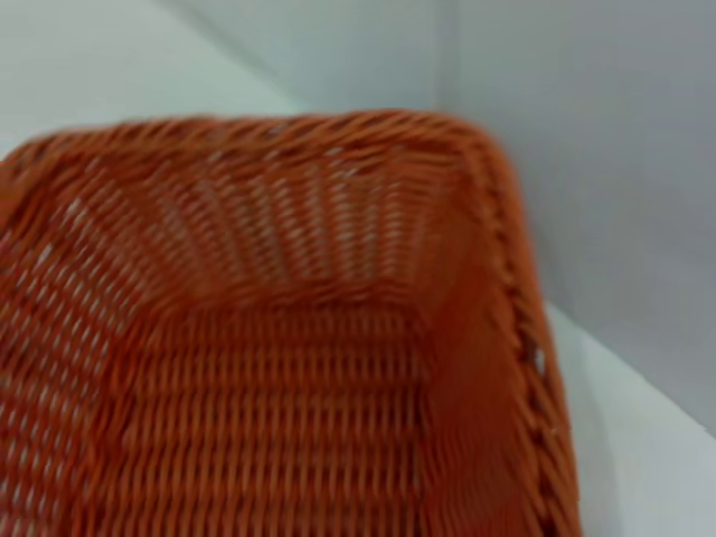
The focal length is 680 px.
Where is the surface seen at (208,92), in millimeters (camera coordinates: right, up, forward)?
(-104, 118, 452)

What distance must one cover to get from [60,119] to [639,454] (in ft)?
1.278

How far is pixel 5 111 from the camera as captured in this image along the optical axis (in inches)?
17.57

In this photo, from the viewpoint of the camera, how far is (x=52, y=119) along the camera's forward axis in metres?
0.441

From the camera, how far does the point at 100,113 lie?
0.444 metres

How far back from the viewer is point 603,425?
0.999 ft

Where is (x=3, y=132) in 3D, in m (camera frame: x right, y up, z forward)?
(-0.230, 0.088, 0.435)

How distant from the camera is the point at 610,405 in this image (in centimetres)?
31.0

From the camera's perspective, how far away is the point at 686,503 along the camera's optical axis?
0.283 m

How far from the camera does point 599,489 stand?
0.944ft

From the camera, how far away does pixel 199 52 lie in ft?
1.564

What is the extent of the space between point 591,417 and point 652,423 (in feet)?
0.087

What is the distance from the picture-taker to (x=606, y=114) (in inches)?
9.09

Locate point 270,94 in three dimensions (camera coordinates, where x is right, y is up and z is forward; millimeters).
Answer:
(-63, 115, 446)

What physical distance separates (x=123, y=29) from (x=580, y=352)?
0.389m

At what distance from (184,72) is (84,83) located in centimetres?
6.6
